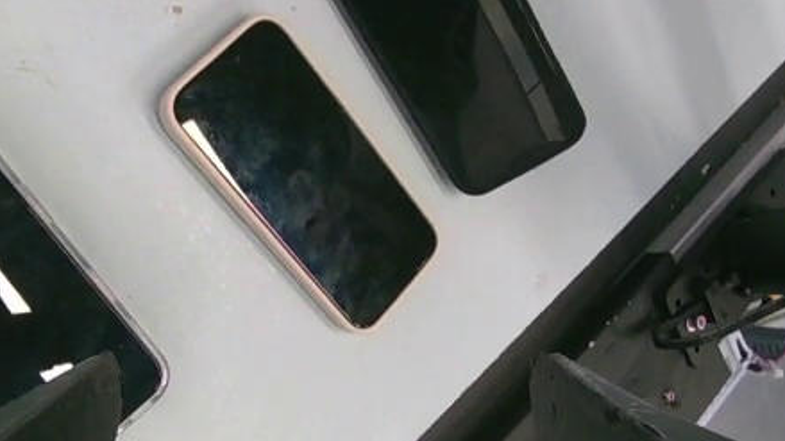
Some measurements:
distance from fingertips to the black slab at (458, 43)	281 millimetres
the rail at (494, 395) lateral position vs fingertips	right 99 millimetres
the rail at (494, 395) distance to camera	414 millimetres
